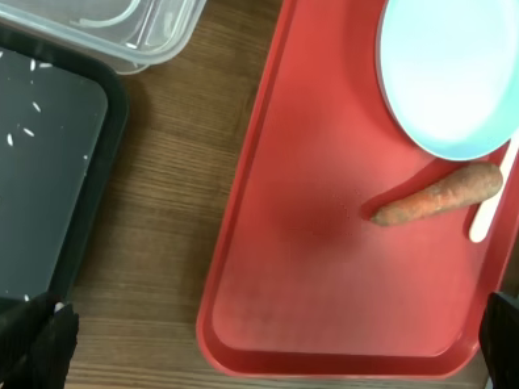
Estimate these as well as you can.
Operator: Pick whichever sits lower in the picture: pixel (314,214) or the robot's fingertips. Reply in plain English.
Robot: In the picture, the robot's fingertips appear lower than pixel (314,214).
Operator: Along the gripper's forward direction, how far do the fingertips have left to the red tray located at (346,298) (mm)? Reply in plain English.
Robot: I'd say 204 millimeters.
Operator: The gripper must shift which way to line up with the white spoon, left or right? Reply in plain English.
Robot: The answer is right.
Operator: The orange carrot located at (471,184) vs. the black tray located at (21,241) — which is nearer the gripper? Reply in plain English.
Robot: The black tray is nearer.
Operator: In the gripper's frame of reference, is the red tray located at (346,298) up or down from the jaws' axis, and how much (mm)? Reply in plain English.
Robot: The up/down offset of the red tray located at (346,298) from the tool axis, in the tool frame, is 190 millimeters down.
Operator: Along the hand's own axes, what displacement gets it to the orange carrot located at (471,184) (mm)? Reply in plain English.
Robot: Shift 162 millimeters to the right, 100 millimeters down and 243 millimeters forward.
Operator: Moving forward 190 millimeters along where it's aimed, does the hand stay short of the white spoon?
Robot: yes
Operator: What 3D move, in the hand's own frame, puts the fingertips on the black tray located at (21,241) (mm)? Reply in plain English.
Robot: The TCP reaches the black tray located at (21,241) after a tool-frame translation of 155 millimeters to the left, 83 millimeters down and 140 millimeters forward.
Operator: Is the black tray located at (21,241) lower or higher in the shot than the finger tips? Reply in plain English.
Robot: In the shot, the black tray located at (21,241) appears higher than the finger tips.
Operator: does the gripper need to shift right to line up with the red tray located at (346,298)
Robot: yes
